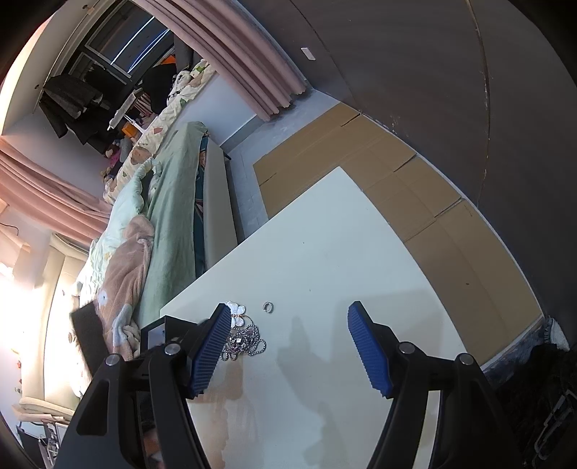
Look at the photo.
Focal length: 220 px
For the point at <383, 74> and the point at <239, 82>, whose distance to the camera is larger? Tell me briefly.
The point at <239, 82>, I'd say.

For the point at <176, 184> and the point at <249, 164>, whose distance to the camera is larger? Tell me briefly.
The point at <249, 164>, I'd say.

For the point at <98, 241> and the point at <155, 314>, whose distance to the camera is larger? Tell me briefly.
The point at <98, 241>, I'd say.

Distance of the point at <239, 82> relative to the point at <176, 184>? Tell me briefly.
Roughly 89.8 centimetres in a straight line.

